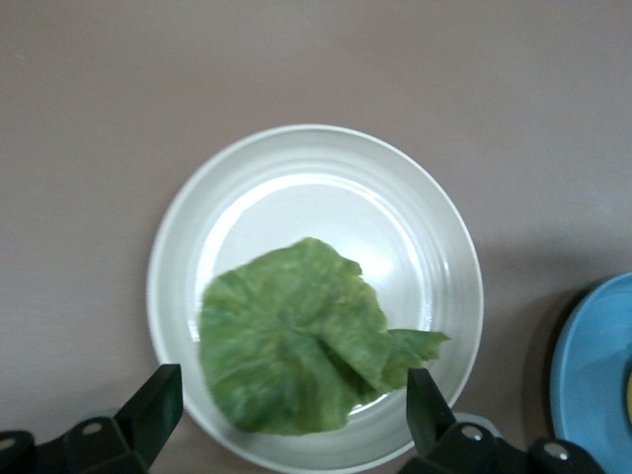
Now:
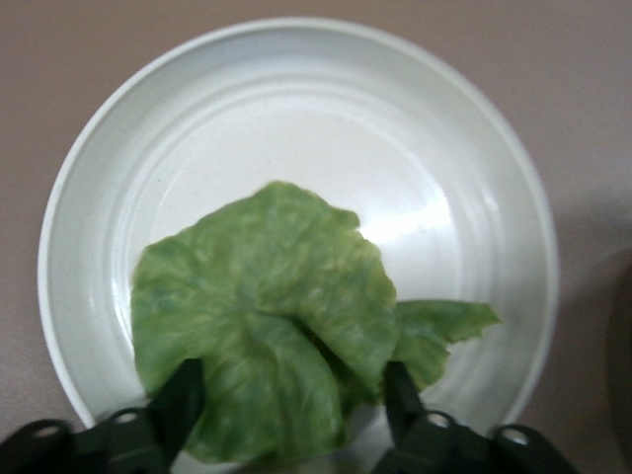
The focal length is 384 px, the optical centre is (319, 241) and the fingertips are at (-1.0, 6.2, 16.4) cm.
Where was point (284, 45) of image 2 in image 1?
[316, 136]
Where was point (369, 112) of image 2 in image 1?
[369, 189]
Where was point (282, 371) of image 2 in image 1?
[305, 373]
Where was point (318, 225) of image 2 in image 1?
[334, 271]
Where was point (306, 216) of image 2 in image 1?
[326, 264]
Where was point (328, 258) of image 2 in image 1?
[341, 295]
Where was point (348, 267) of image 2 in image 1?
[354, 302]
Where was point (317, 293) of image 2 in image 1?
[335, 319]
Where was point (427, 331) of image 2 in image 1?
[406, 347]
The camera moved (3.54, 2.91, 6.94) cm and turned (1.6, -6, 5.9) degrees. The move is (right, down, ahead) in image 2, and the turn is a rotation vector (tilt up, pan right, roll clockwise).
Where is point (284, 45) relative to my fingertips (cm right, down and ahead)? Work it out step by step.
Match in image 1: (316, 136)
Lens distortion: small
With the camera's turn undone = (316, 136) rotated by (-1.6, 6, -5.9) degrees = (346, 146)
Shift in y = 146 - 45 = 101 px
Pixels from centre = 146 - 241 = -95 px
Depth = (focal length * move down - pixels from centre * move ahead) / shift = (384 * 2.91 - (-95) * 6.94) / 101 = (1117.44 - (-659.3)) / 101 = 1776.74 / 101 = 17.6 cm
Right of the camera = (x - centre x) * depth / focal length = (284 - 319) * 17.6 / 384 = -1.6 cm
Down from the camera = (y - centre y) * depth / focal length = (45 - 241) * 17.6 / 384 = -9.0 cm
From the fingertips = (right, down, depth) - fingertips = (-1.6, -9.0, 17.6) - (-1.0, 6.2, 16.4) = (-0.6, -15.2, 1.2) cm
Is that point where the fingertips would close? no
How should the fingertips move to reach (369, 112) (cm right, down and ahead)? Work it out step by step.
Match in image 1: (369, 189)
Lens distortion: small
With the camera's turn undone = (369, 189) rotated by (-1.6, 6, -5.9) degrees = (405, 192)
Shift in y = 192 - 112 = 80 px
Pixels from centre = 192 - 241 = -49 px
Depth = (focal length * move down - pixels from centre * move ahead) / shift = (384 * 2.91 - (-49) * 6.94) / 80 = (1117.44 - (-340.06)) / 80 = 1457.5 / 80 = 18.2 cm
Right of the camera = (x - centre x) * depth / focal length = (369 - 319) * 18.2 / 384 = 2.4 cm
Down from the camera = (y - centre y) * depth / focal length = (112 - 241) * 18.2 / 384 = -6.1 cm
From the fingertips = (right, down, depth) - fingertips = (2.4, -6.1, 18.2) - (-1.0, 6.2, 16.4) = (3.4, -12.3, 1.8) cm
Is that point where the fingertips would close? no
